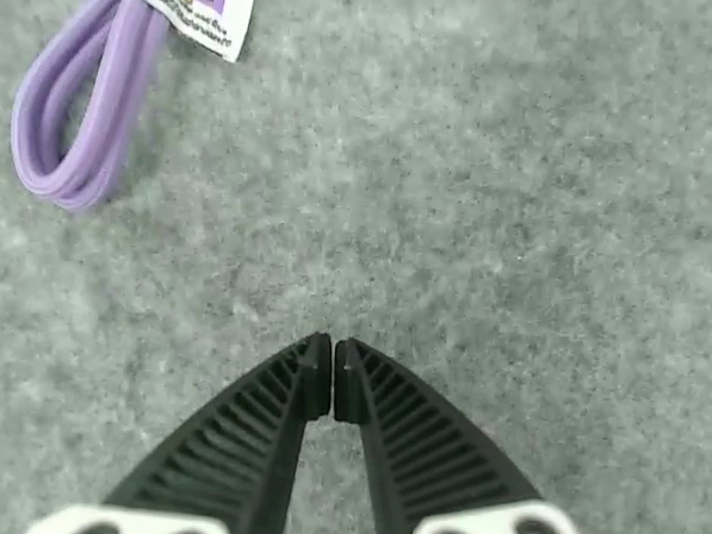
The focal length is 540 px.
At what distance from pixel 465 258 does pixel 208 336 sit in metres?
0.069

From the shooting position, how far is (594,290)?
0.460 ft

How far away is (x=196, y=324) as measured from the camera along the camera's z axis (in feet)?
0.447

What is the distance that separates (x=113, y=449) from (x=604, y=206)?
0.139 metres

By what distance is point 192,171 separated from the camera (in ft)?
0.465

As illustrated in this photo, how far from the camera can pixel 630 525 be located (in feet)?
0.433

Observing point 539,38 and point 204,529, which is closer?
point 204,529

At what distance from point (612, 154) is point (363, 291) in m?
0.079

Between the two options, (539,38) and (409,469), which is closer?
(409,469)

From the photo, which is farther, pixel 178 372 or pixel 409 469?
pixel 178 372

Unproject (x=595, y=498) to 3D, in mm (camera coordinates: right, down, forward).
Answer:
(60, 58, 133)

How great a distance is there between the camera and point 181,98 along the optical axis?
144 mm

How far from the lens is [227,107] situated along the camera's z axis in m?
0.144

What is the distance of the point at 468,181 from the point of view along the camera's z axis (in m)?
0.144

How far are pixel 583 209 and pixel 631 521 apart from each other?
80 millimetres

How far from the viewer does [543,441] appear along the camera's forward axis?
134mm

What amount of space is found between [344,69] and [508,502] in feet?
0.374

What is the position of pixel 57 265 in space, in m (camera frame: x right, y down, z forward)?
(-0.074, 0.000, 0.138)

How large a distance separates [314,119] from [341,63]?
0.70 inches

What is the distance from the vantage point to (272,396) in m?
0.108

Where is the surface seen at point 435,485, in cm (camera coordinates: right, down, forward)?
(1.2, 3.4, 8.4)
